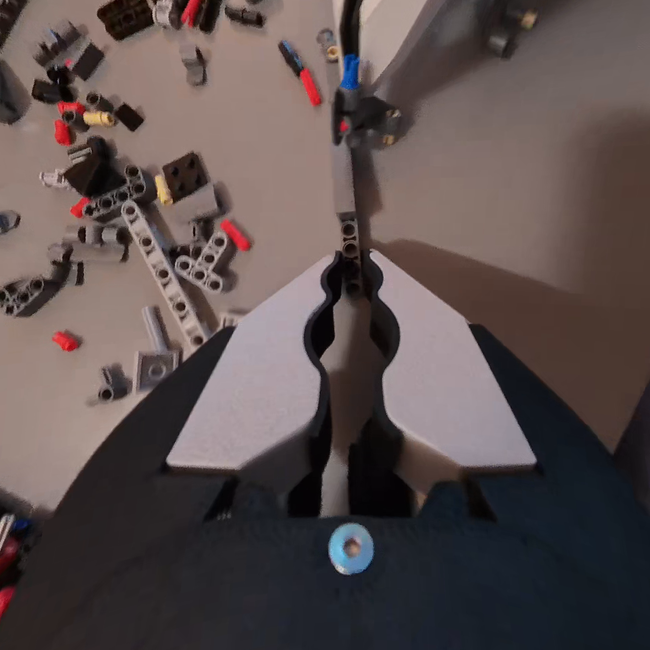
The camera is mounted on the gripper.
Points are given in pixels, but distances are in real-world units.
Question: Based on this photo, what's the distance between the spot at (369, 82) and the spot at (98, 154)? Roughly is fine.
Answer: 13 centimeters

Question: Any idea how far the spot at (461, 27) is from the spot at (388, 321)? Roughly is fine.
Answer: 14 centimeters

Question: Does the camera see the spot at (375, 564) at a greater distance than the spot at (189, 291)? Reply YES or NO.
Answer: NO

